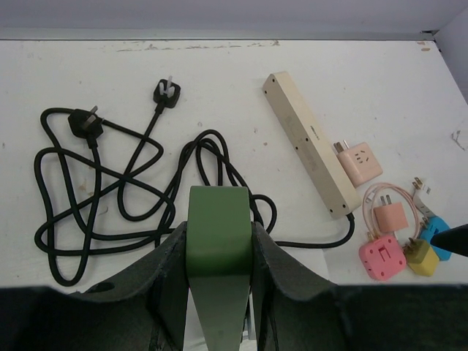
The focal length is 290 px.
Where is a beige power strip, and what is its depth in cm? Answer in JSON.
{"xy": [338, 194], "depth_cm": 41.8}
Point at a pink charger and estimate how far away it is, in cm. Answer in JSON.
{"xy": [382, 256], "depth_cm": 43.4}
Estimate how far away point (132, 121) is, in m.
0.407
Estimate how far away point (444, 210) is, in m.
0.525
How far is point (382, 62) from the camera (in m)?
0.611
